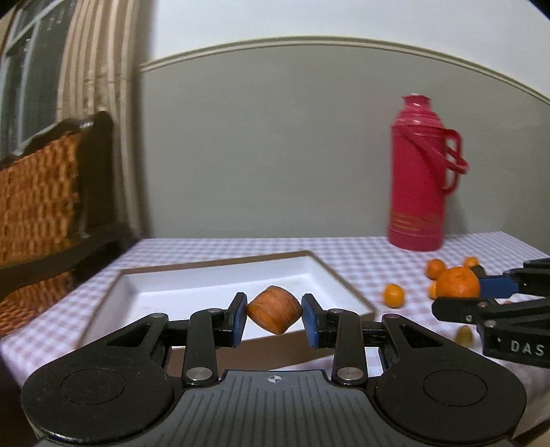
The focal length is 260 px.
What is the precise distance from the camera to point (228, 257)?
0.557 meters

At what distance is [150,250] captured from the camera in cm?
60.0

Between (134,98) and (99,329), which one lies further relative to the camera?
(134,98)

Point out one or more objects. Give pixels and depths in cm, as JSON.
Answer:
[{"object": "box", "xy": [330, 275], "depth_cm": 37.4}, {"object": "ridged orange-brown fruit", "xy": [274, 309], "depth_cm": 13.9}]

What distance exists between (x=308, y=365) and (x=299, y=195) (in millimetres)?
502

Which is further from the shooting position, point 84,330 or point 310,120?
point 310,120

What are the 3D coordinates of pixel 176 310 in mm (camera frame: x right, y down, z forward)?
(-142, 107, 343)

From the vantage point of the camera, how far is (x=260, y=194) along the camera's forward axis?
2.263 ft

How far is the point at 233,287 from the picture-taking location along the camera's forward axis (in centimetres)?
41.3

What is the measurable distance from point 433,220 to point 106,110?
0.945 metres

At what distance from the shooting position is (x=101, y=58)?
1.738 ft

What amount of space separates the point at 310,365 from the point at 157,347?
0.211 meters

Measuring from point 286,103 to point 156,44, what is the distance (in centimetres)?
50.4

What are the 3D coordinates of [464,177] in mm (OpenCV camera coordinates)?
(575, -180, 608)

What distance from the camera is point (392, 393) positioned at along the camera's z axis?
0.049m

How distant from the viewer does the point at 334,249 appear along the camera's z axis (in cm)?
57.3

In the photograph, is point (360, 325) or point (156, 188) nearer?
point (360, 325)

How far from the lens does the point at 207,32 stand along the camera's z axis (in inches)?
22.88
